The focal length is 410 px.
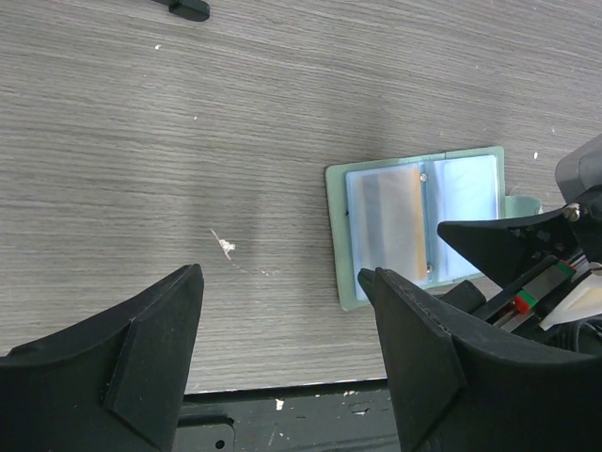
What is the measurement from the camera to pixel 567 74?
358 millimetres

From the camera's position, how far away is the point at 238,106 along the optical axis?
0.259m

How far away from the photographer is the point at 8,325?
0.225 m

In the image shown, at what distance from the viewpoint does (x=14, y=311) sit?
22.6 centimetres

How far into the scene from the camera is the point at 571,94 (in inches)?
14.25

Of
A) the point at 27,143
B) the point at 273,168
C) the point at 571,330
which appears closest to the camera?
the point at 571,330

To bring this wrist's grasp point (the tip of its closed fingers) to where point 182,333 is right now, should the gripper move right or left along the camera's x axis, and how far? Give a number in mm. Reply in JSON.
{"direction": "left", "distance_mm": 31}

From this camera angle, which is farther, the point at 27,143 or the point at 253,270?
the point at 253,270

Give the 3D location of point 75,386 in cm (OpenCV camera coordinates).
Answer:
(-3.6, 2.6, 6.3)

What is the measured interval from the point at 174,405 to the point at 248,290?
15.8 cm

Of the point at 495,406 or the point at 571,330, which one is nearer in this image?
the point at 495,406

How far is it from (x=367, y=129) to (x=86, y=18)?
188 millimetres

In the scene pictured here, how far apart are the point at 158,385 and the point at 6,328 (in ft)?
0.593

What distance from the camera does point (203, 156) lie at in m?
0.255

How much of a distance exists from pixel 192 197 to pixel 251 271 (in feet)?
0.206

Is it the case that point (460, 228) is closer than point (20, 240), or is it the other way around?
point (20, 240)

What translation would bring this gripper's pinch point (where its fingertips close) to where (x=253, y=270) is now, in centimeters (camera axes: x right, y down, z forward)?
(-2.6, 1.1, 12.4)

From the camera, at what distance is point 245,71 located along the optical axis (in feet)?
0.849

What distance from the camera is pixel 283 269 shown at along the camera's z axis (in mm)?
281

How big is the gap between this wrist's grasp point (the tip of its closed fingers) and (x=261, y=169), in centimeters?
13.4

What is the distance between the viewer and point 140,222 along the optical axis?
0.245 meters

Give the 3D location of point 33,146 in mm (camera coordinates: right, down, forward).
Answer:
(-149, -44, 221)

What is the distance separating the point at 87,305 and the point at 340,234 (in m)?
0.170

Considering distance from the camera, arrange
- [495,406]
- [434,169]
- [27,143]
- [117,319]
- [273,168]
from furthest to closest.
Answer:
1. [434,169]
2. [273,168]
3. [27,143]
4. [117,319]
5. [495,406]

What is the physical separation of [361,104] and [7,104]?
216 mm

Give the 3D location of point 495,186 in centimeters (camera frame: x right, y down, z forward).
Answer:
(15.8, -3.2, 33.3)

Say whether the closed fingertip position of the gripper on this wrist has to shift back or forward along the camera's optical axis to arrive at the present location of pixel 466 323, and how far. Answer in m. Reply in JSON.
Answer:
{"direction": "back", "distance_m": 0.058}
